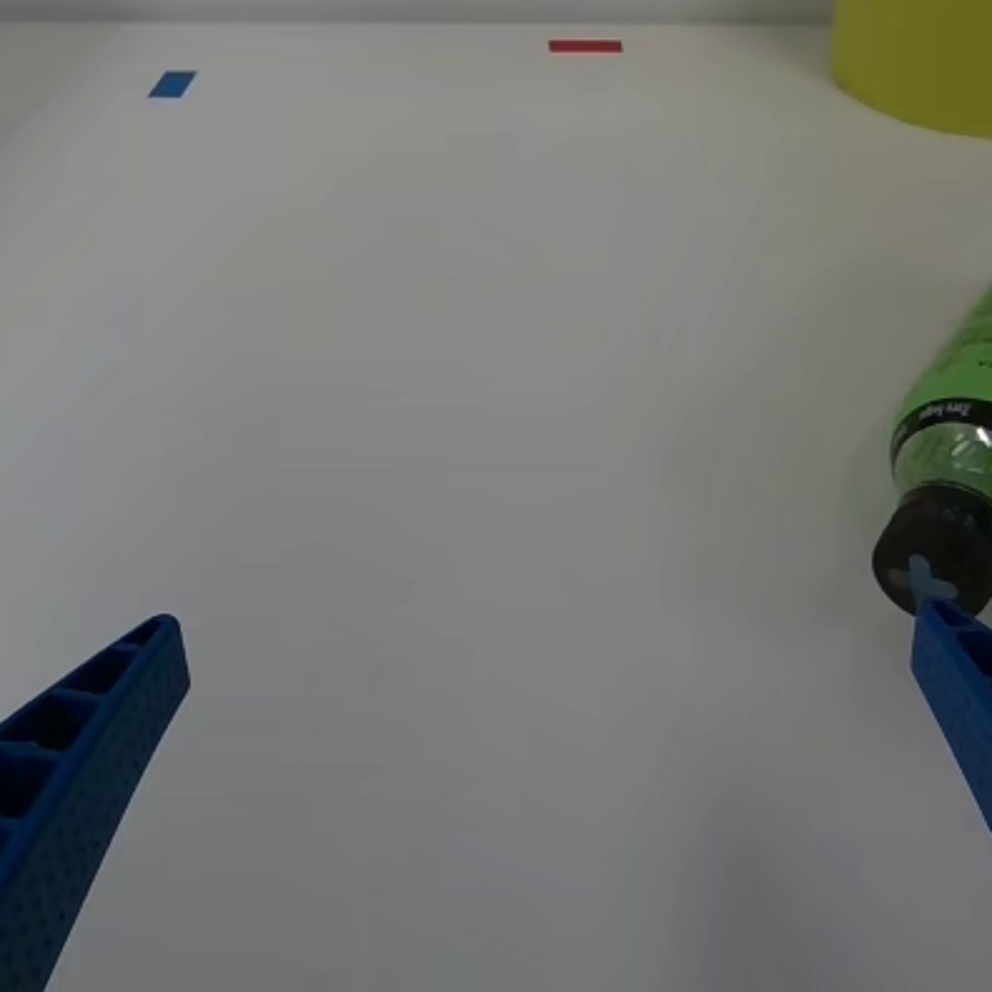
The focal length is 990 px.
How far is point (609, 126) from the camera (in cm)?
52.8
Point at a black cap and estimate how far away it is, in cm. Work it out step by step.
Location: (930, 542)
Edge pixels: (912, 610), (977, 495)
Size in the image = √((977 - 912)² + (610 - 495)²) = 132 px
Physical size ≈ 3.4 cm
Distance from the camera = focal length × physical size / size in the image = 990 × 3.4 / 132 = 25.5 cm
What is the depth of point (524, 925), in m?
0.215
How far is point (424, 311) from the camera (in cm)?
39.3
